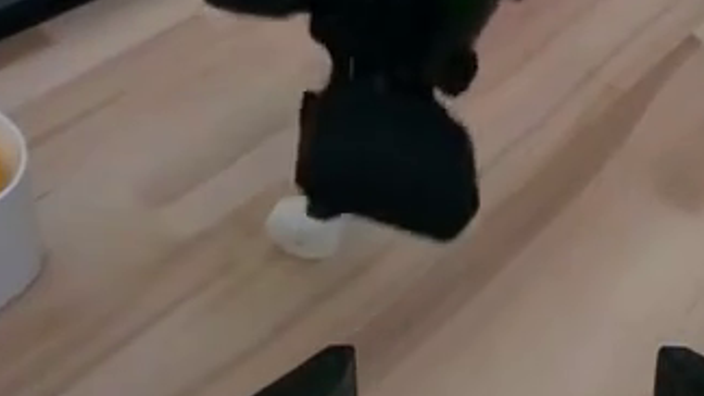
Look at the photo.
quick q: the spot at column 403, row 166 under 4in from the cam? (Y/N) N
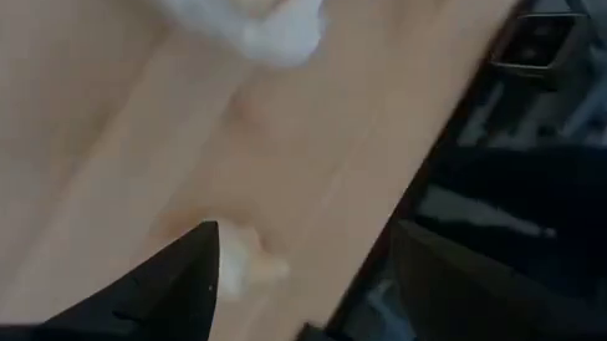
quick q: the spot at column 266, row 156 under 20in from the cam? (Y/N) Y
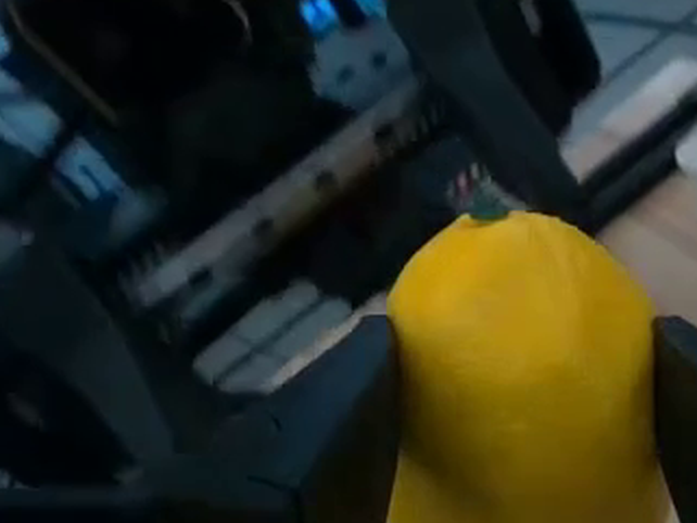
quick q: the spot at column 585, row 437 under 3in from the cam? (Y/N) N
